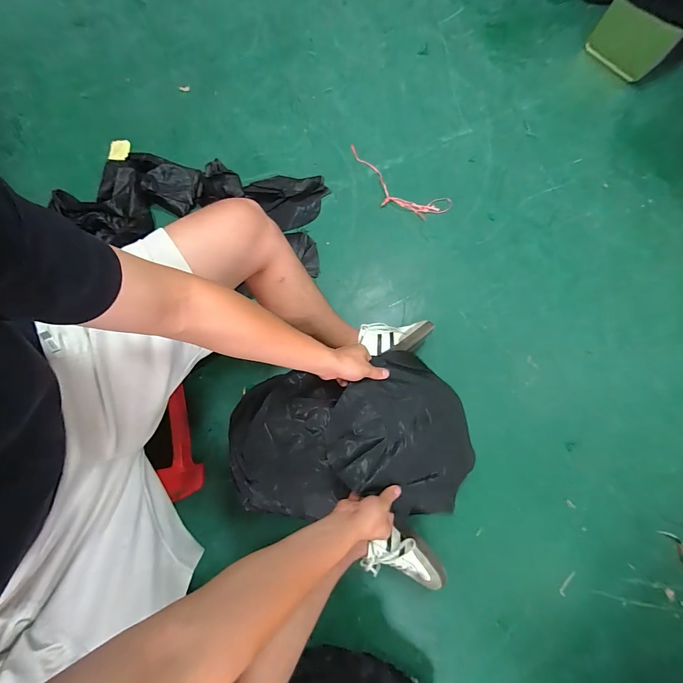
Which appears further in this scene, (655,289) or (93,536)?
(655,289)

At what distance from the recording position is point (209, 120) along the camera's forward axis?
1.02 m

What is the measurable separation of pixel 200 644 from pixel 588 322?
1.11 metres

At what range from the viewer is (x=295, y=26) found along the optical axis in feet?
3.77

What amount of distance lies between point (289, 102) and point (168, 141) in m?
0.41

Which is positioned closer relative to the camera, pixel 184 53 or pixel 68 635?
pixel 68 635

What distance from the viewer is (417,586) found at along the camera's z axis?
2.659 feet

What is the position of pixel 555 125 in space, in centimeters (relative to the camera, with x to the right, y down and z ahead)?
(71.1, -72.4, 111.9)

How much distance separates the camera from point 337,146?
1040mm

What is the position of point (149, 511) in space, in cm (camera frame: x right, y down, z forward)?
(-28.3, 24.9, 48.4)

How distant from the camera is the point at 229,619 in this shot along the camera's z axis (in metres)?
0.35

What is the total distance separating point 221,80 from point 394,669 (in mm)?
1701

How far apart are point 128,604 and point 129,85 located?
138.8 cm

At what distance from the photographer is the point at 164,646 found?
31.2 cm

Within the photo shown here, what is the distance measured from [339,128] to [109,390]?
1010 mm

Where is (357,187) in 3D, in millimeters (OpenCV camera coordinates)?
(48, -484, 1032)

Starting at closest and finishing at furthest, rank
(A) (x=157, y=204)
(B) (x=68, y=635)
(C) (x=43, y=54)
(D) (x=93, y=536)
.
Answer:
1. (B) (x=68, y=635)
2. (D) (x=93, y=536)
3. (A) (x=157, y=204)
4. (C) (x=43, y=54)

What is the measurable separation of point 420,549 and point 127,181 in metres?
1.23

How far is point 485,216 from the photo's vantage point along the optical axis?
102.8cm

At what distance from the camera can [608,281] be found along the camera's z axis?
989 mm

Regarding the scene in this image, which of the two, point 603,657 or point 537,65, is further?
point 537,65

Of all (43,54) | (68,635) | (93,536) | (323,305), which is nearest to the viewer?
(68,635)

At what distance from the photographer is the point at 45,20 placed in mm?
1077
